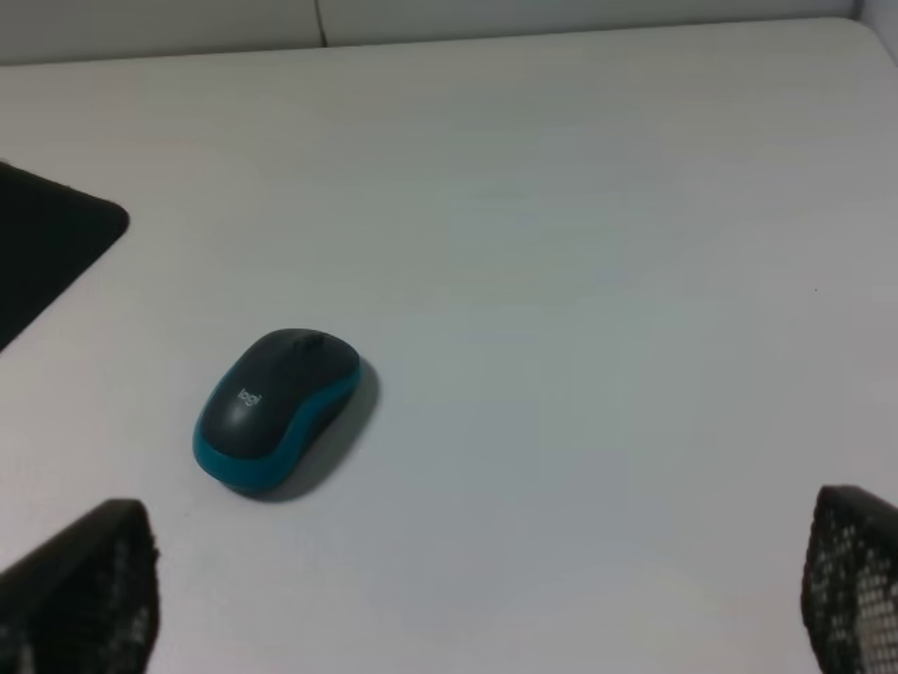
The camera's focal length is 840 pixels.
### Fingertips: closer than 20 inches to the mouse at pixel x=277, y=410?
yes

